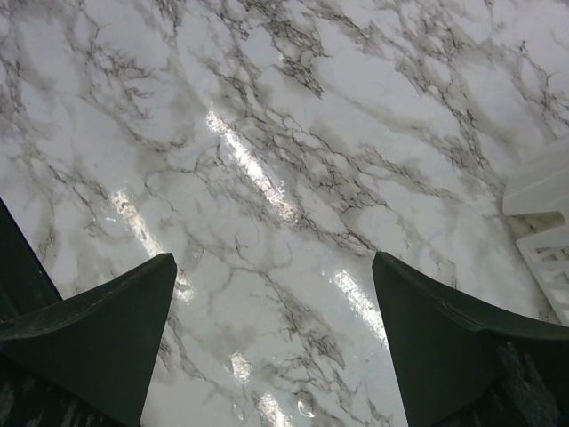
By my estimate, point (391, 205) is 39.7 cm from the camera.
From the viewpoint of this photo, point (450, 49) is 42.8 cm away.
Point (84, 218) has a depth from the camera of 40.2 cm.
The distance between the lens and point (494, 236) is 38.9 cm.
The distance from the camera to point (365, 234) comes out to 39.2 cm.
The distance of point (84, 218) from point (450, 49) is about 48.6 cm.
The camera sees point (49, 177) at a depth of 41.1 cm.
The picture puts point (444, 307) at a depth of 8.7 cm.
